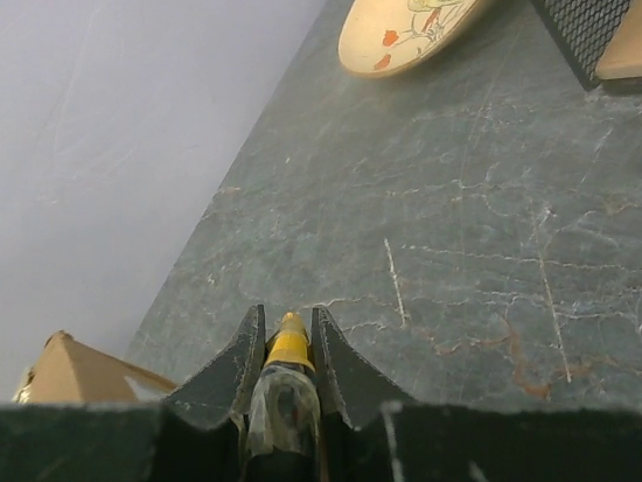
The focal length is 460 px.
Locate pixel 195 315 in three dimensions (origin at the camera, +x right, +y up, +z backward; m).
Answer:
(-0.129, -0.077, -0.462)

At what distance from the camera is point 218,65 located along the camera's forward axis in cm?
62.3

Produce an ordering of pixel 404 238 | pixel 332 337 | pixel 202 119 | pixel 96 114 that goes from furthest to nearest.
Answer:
pixel 202 119, pixel 96 114, pixel 404 238, pixel 332 337

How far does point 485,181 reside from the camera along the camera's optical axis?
25.7 cm

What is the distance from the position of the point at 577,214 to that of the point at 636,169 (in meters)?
0.028

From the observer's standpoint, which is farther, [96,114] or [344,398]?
[96,114]

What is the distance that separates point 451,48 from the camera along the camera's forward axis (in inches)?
13.42

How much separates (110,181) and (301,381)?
0.586 m

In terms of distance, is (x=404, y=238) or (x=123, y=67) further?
(x=123, y=67)

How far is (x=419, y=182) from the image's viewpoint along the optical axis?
29.8cm

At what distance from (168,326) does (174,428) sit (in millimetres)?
500

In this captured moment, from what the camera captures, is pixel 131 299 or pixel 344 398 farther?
pixel 131 299

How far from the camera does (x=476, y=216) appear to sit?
0.250 meters

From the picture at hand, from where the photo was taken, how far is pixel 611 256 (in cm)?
18.8

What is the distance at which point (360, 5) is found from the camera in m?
0.440

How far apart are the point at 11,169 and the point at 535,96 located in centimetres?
56.6

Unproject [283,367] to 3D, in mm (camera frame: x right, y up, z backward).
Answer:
(-8, -25, -89)

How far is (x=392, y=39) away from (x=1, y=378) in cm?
63.0

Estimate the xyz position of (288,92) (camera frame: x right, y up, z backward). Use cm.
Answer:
(-3.9, 17.9, -55.5)

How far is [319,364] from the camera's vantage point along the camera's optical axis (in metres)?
0.098

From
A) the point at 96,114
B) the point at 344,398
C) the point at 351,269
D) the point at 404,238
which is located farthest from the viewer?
the point at 96,114

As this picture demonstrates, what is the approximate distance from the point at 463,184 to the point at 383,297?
0.262 ft

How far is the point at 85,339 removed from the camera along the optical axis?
0.617m
